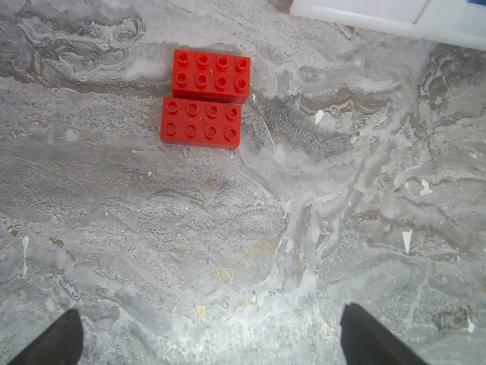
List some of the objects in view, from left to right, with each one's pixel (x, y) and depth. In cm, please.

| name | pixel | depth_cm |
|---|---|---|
| red toy brick | [188, 122] | 21.2 |
| red toy brick | [196, 75] | 21.0 |

